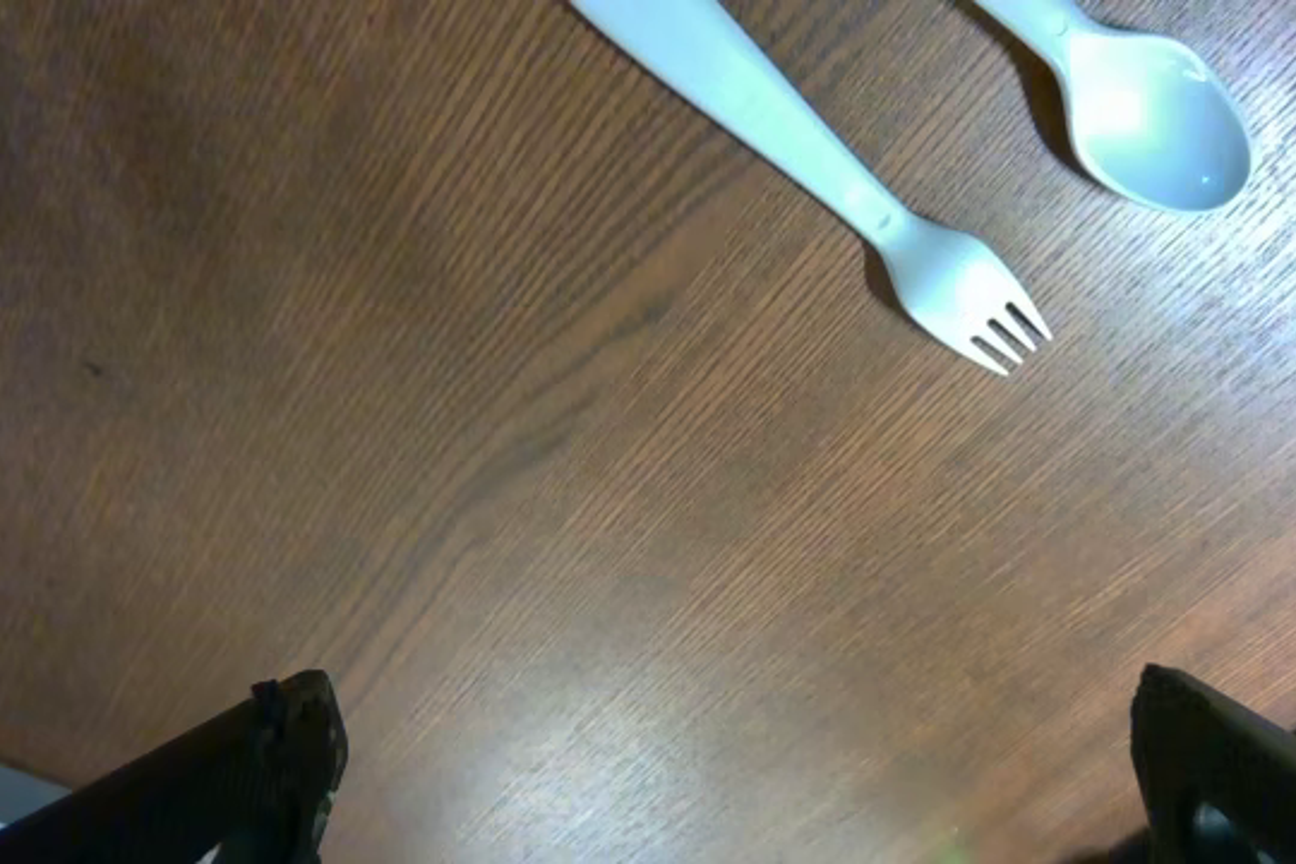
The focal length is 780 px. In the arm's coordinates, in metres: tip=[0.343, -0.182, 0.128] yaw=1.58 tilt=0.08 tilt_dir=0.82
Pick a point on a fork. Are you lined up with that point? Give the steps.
Fork: at (685, 39)
Spot straight below the gripper: (692, 326)
Error right in the picture ≈ 0.000 m
Error up in the picture ≈ 0.071 m
Picture right, in the arm's axes = (cos(yaw), sin(yaw)) = (cos(1.58), sin(1.58)) = (-0.009, 1.000)
Picture up, in the arm's axes = (-sin(yaw), cos(yaw)) = (-1.000, -0.009)
Move = error right × picture right + error up × picture up = 0.000 × (-0.009, 1.000) + 0.071 × (-1.000, -0.009) = (-0.071, -0.001) m
Target = tip + move = (0.343, -0.182) + (-0.071, -0.001) = (0.272, -0.183) m
Length of the move = √((-0.071)² + (-0.001)²) = 0.071 m
Lined up (within 0.02 m)? 0.071 ≥ 0.02, so no
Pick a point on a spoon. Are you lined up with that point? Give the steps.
Spoon: at (1153, 118)
Spot straight below the gripper: (692, 326)
Error right in the picture ≈ 0.112 m
Error up in the picture ≈ 0.055 m
Picture right, in the arm's axes = (cos(yaw), sin(yaw)) = (cos(1.58), sin(1.58)) = (-0.009, 1.000)
Picture up, in the arm's axes = (-sin(yaw), cos(yaw)) = (-1.000, -0.009)
Move = error right × picture right + error up × picture up = 0.112 × (-0.009, 1.000) + 0.055 × (-1.000, -0.009) = (-0.056, 0.112) m
Target = tip + move = (0.343, -0.182) + (-0.056, 0.112) = (0.287, -0.070) m
Length of the move = √((-0.056)² + 0.112²) = 0.125 m
Lined up (within 0.02 m)? 0.125 ≥ 0.02, so no
